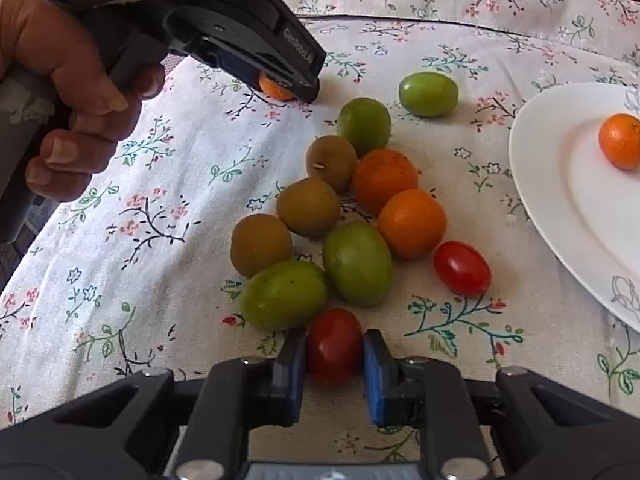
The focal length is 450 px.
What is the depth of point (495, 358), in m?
0.166
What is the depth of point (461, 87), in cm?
28.9
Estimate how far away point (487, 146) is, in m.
0.249
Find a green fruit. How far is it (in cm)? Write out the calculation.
Pixel: (359, 268)
Opposite edges: (341, 225), (377, 304)
Size in the image = √((377 − 341)² + (304 − 225)²) = 87 px
Actual size ≈ 3.6 cm
Depth = focal length × actual size / size in the image = 450 × 3.6 / 87 = 18.6 cm
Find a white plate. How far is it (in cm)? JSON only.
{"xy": [637, 238], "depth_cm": 19.1}
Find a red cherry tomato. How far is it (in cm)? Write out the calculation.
Pixel: (463, 271)
Opposite edges: (446, 285), (478, 253)
Size in the image = √((478 − 446)² + (285 − 253)²) = 45 px
Actual size ≈ 1.9 cm
Depth = focal length × actual size / size in the image = 450 × 1.9 / 45 = 19.0 cm
